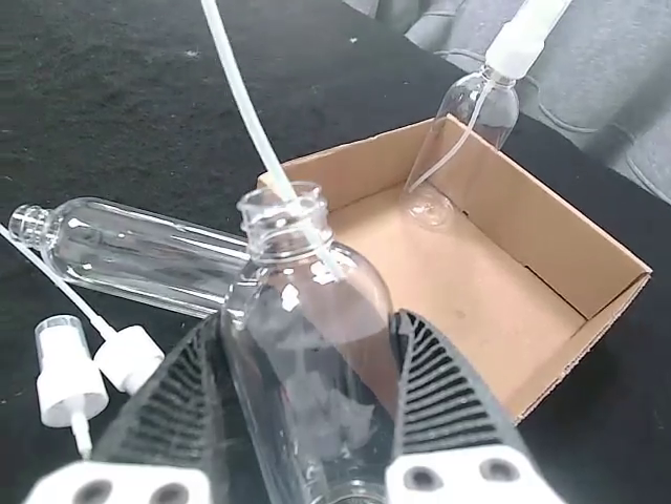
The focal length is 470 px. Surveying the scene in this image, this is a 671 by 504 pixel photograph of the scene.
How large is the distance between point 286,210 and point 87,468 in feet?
0.22

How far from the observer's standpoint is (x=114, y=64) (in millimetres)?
371

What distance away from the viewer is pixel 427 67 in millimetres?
495

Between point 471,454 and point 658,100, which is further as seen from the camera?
point 658,100

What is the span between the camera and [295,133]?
36.7 centimetres

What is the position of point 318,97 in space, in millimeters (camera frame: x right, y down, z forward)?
(-10, -128, 411)

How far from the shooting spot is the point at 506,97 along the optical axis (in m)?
0.26

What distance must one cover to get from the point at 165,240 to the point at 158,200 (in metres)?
0.08

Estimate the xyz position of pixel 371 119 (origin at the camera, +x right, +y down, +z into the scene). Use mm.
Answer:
(35, -108, 406)

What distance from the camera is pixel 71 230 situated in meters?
0.21

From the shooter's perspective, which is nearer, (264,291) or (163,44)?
(264,291)

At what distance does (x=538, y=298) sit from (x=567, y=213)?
56 millimetres

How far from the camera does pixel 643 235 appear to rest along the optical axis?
0.37m

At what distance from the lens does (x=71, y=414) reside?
18.0cm

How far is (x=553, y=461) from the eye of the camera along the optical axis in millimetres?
228

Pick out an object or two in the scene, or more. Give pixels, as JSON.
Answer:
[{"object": "clear bottle", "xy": [305, 348]}]

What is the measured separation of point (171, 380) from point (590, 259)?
0.839 ft
